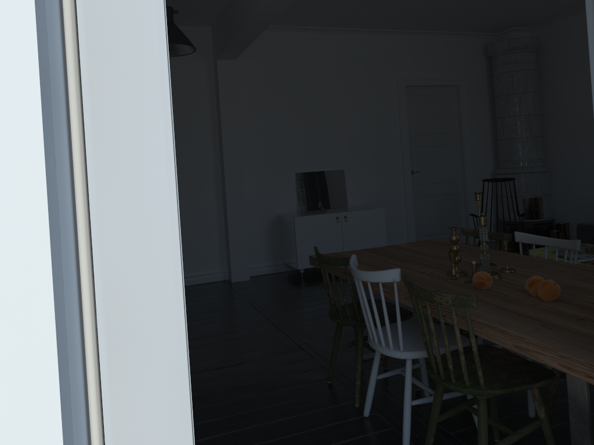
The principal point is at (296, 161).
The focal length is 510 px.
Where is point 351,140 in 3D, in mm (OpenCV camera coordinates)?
(730, -285, 6873)

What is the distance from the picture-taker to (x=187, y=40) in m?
3.26

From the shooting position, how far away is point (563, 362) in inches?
60.5

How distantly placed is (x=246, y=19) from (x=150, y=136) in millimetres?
4668

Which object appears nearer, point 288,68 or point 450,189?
point 288,68

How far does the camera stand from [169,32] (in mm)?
3199

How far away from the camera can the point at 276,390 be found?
3.06m

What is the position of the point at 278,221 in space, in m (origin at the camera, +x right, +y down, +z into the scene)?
(-0.23, 0.76, 6.48)

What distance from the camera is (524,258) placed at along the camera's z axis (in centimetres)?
290

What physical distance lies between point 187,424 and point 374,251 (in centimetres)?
327

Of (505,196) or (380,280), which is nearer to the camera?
(380,280)

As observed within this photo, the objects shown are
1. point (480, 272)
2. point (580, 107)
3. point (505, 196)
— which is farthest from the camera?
point (505, 196)

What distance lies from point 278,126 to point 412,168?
2085 millimetres

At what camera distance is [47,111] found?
0.18 metres

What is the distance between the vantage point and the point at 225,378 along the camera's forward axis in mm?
3285

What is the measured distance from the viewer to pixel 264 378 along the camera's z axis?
3.24 m

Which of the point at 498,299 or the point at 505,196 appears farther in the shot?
the point at 505,196

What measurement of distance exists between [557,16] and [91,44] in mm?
7764

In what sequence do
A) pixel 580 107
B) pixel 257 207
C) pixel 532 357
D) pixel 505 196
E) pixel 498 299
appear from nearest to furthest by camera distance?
pixel 532 357
pixel 498 299
pixel 257 207
pixel 580 107
pixel 505 196

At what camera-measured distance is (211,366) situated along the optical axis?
3484 millimetres

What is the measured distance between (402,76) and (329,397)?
5.14 metres

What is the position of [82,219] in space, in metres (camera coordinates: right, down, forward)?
(-0.13, 0.04, 0.31)

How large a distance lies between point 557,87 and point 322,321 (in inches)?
200
